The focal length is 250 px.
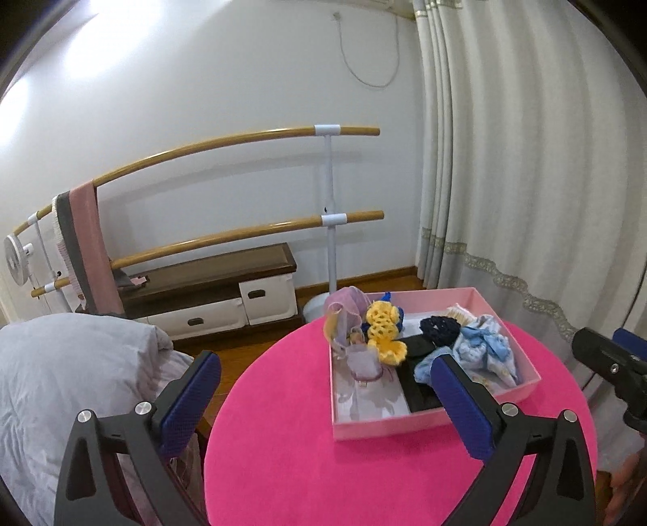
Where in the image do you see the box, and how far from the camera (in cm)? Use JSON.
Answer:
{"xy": [404, 427], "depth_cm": 23.0}

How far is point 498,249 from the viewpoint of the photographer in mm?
1085

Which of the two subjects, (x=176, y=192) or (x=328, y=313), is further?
(x=176, y=192)

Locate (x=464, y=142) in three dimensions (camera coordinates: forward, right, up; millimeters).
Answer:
(1076, 772, 788)

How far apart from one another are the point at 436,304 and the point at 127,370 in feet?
2.036

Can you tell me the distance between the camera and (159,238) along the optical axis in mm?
1303

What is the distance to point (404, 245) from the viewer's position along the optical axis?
1.870 metres

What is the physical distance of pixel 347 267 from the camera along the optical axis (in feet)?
5.997

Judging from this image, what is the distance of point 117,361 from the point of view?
0.373 meters

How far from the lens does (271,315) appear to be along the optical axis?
54.96 inches

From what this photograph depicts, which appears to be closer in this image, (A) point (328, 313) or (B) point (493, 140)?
(A) point (328, 313)

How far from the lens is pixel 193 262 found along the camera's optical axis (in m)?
1.415

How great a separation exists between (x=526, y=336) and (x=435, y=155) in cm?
135.4

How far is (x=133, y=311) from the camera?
44.64 inches

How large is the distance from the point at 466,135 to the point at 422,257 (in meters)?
0.943

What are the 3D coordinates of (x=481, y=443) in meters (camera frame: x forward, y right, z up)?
(0.059, 0.052, -0.053)

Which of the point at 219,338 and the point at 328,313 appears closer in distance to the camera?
the point at 328,313

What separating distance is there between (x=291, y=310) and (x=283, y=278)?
0.211 m
